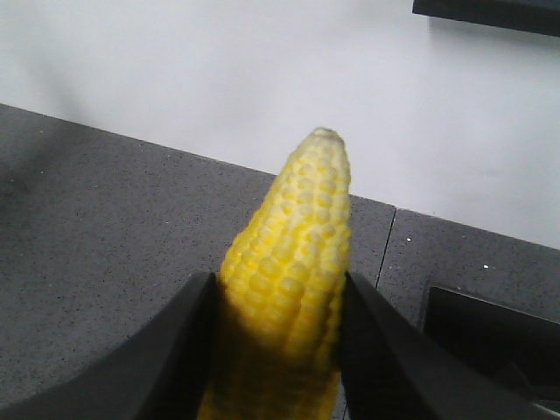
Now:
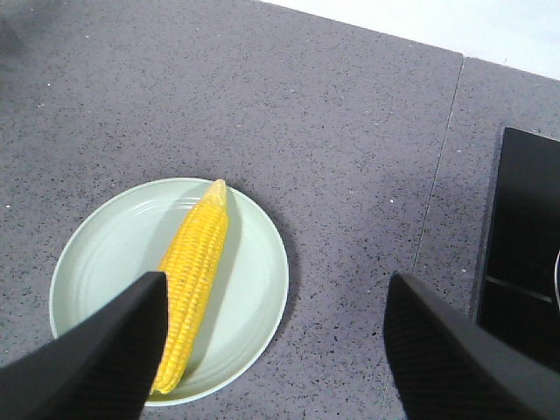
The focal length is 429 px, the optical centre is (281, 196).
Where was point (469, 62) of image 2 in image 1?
[400, 214]
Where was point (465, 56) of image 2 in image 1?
[397, 208]
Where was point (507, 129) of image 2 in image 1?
[432, 288]
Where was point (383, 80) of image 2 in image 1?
hidden
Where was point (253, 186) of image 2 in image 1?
hidden
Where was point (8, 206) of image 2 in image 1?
out of view
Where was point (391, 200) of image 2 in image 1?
hidden
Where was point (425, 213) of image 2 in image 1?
hidden
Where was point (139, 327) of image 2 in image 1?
on the gripper
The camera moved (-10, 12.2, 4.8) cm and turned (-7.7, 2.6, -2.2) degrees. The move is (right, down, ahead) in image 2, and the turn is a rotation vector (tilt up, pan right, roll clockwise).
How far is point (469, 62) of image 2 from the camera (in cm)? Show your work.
Same point in image 1: (400, 214)
Lens distortion: small
Without the rotation = (400, 214) rotated by (7.7, -2.6, 2.2) degrees = (380, 161)
Parallax in y = 161 - 62 = 99 px
Pixels from centre = 161 - 196 = -35 px
Depth = (focal length * move down - pixels from centre * move ahead) / parallax = (429 * 12.2 - (-35) * 4.8) / 99 = (5233.8 - (-168)) / 99 = 5401.8 / 99 = 54.6 cm
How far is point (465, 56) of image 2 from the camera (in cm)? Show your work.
Same point in image 1: (397, 208)
Lens distortion: small
Without the rotation = (397, 208) rotated by (7.7, -2.6, 2.2) degrees = (377, 154)
Parallax in y = 154 - 56 = 98 px
Pixels from centre = 154 - 196 = -42 px
Depth = (focal length * move down - pixels from centre * move ahead) / parallax = (429 * 12.2 - (-42) * 4.8) / 98 = (5233.8 - (-201.6)) / 98 = 5435.4 / 98 = 55.5 cm
